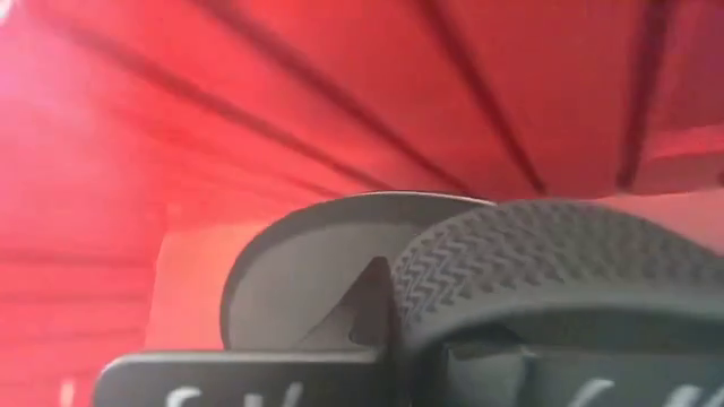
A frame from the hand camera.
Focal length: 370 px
* **depth of the spot at (104, 300) (centimeters):** 32.5
* **depth at the spot at (378, 323) (centimeters):** 6.6
* **estimated depth of the spot at (212, 279) (centimeters):** 32.8
